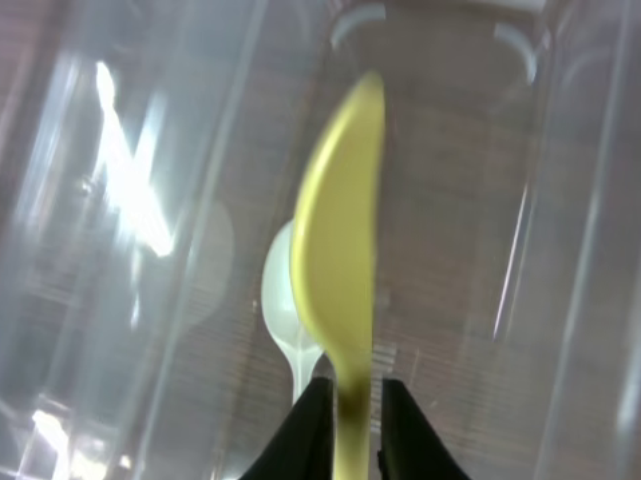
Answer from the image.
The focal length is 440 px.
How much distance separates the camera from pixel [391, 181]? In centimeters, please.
20.8 cm.

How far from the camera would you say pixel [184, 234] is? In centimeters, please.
22.4 cm.

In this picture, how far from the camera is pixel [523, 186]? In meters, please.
0.199 m.

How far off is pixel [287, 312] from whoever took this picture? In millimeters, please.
201 mm.

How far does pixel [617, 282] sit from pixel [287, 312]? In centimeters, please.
15.3 cm.

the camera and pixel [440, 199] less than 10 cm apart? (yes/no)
No.

